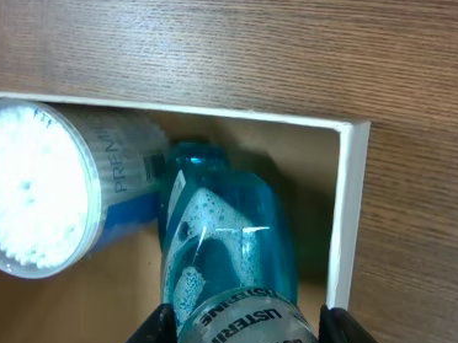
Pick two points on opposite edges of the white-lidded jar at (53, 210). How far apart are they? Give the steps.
Actual span: about 7.4 cm
Edge pixels: (47, 275), (63, 106)
Apparent span = sqrt((63 - 47)^2 + (275 - 106)^2) = 170 px
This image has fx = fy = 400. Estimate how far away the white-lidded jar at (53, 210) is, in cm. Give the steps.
Distance = focal length * actual span / apparent span = 400 * 7.4 / 170 = 17.4 cm
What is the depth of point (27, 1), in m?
0.261
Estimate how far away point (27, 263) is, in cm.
18.0
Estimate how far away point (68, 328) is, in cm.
26.9
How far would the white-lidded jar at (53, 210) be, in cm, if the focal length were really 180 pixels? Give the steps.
Distance = focal length * actual span / apparent span = 180 * 7.4 / 170 = 7.8 cm
